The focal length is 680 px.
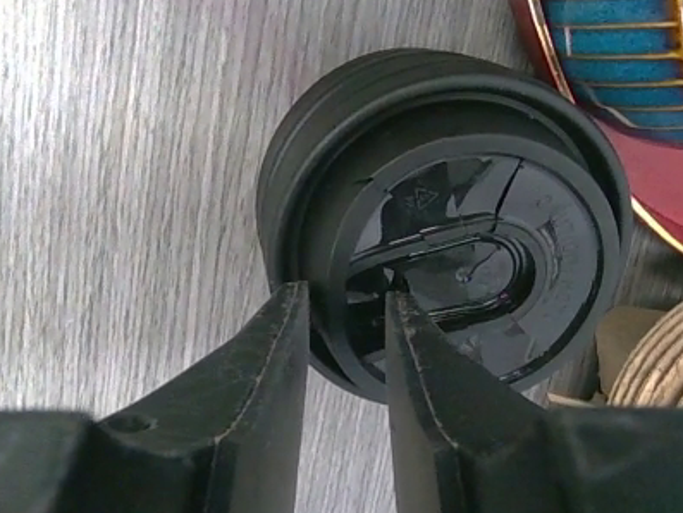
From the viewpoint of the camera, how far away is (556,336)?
0.146 metres

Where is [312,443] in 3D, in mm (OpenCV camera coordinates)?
(-9, 60, 219)

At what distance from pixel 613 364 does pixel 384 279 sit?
4.69 inches

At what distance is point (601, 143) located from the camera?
13.9cm

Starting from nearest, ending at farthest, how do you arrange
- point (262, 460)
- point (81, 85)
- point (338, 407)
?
point (262, 460) < point (81, 85) < point (338, 407)

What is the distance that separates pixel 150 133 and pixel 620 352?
161mm

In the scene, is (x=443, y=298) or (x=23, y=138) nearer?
(x=443, y=298)

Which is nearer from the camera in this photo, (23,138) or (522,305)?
(522,305)

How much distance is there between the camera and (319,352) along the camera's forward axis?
5.95 inches

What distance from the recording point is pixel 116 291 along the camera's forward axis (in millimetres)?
185

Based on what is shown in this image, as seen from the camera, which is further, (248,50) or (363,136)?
(248,50)

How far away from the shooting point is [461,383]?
90 millimetres

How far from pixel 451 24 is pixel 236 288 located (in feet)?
0.317

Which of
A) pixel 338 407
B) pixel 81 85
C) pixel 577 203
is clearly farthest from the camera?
pixel 338 407

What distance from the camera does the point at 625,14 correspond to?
0.473 feet

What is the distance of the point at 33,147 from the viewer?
0.546ft

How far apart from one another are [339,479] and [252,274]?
8.0 cm

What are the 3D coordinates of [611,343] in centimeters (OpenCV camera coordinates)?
(9.1, 2.9, 22.7)

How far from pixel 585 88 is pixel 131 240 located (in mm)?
126

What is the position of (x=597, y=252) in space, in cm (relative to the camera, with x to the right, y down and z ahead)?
(5.3, -0.1, 13.9)

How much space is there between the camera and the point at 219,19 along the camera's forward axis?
16.9 centimetres

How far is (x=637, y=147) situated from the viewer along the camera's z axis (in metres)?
0.215

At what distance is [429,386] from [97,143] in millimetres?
119
